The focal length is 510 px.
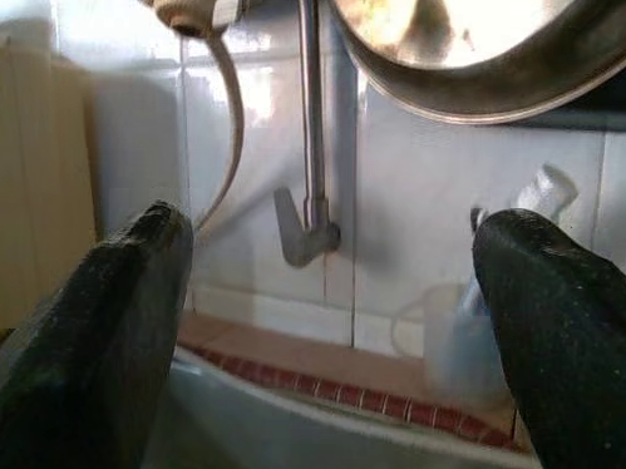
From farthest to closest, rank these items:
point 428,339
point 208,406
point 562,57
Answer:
point 208,406 → point 428,339 → point 562,57

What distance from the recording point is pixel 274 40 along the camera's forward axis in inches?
18.34

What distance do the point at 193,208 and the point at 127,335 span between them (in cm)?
49.1

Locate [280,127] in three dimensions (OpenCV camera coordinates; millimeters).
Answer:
(-31, -103, 479)

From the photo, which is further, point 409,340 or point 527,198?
point 409,340

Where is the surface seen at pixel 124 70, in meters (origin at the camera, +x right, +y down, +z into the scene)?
(-0.212, -0.184, 0.548)

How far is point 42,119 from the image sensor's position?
490 millimetres

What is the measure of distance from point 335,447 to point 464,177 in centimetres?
24.2

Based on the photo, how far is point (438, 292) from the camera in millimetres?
424

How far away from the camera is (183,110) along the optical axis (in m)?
0.525

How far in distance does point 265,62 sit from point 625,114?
0.299m

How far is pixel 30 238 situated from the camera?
1.610 ft

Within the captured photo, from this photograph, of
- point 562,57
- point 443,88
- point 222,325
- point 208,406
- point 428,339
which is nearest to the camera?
point 562,57

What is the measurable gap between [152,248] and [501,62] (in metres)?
0.303

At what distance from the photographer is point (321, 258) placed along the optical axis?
0.492 m

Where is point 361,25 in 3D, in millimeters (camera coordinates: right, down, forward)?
(37, -158, 373)

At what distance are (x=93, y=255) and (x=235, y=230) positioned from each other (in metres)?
0.456

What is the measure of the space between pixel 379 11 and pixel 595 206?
21.7 cm

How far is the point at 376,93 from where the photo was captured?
0.436 metres

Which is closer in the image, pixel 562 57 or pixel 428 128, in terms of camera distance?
pixel 562 57

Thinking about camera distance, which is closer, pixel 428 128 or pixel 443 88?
pixel 443 88

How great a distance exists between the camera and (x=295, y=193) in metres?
0.486

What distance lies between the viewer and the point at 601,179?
381 mm
